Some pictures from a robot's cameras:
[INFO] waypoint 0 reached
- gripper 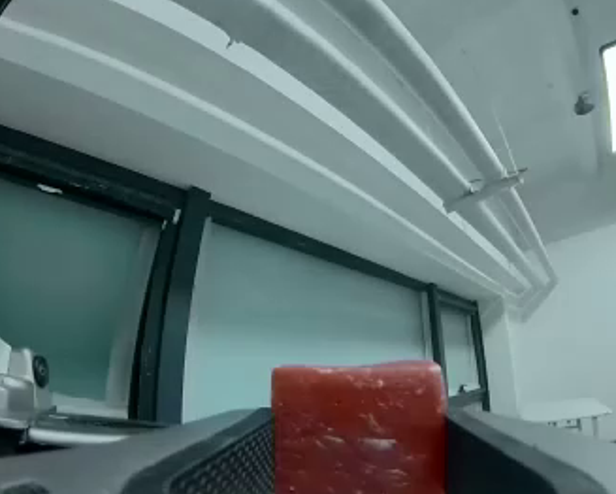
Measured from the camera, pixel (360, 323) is 149 centimeters away.
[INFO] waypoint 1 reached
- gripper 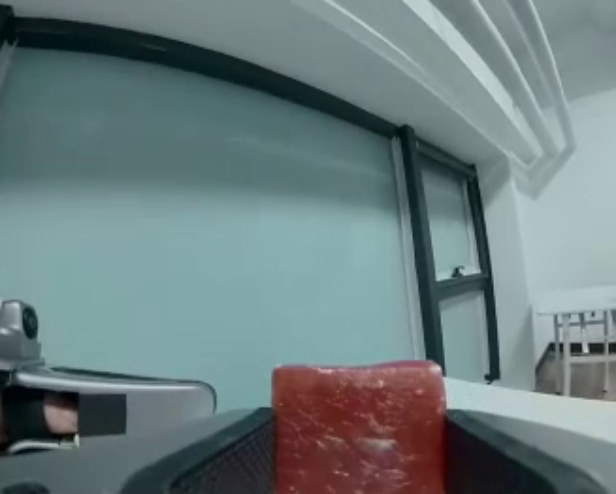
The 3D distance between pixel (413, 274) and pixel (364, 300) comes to 35 centimeters.
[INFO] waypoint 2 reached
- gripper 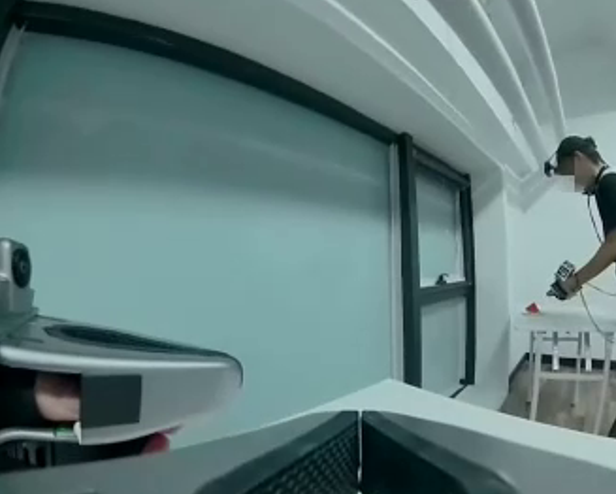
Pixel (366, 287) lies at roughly 132 centimeters from the camera.
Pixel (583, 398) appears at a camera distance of 143 centimeters.
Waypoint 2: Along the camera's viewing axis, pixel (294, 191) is 109 centimeters out.
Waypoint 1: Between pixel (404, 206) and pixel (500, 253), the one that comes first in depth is pixel (404, 206).
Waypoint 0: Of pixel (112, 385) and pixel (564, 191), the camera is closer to pixel (112, 385).
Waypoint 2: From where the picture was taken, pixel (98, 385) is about 9 centimeters away.
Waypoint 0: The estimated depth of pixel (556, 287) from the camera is 262 centimeters.
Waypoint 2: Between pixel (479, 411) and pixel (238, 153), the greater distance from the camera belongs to pixel (238, 153).
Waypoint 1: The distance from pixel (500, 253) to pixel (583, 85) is 211 centimeters.
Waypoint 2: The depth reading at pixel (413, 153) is 146 centimeters.
